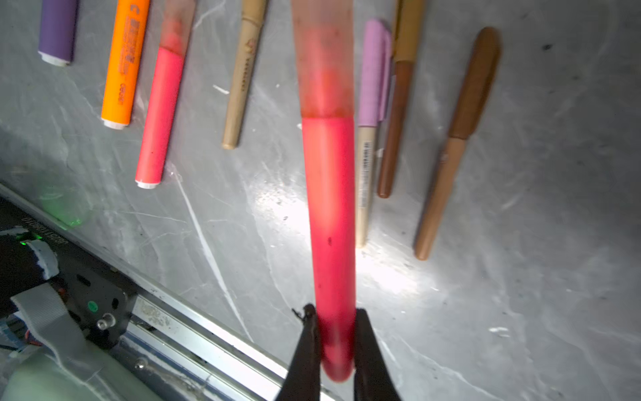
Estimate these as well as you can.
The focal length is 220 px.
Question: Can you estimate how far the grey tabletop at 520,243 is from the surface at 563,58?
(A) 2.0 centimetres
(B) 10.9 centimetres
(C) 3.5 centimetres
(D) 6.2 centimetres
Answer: (B)

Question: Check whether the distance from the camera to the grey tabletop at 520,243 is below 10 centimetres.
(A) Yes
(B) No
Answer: (B)

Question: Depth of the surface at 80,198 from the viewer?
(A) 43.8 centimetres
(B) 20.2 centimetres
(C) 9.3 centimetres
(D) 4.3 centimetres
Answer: (B)

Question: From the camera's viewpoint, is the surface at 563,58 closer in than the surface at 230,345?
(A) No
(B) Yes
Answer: (B)

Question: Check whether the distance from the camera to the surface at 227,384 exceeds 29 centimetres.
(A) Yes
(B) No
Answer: (B)

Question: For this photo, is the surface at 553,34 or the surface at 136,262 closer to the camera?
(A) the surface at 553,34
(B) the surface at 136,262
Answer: (A)

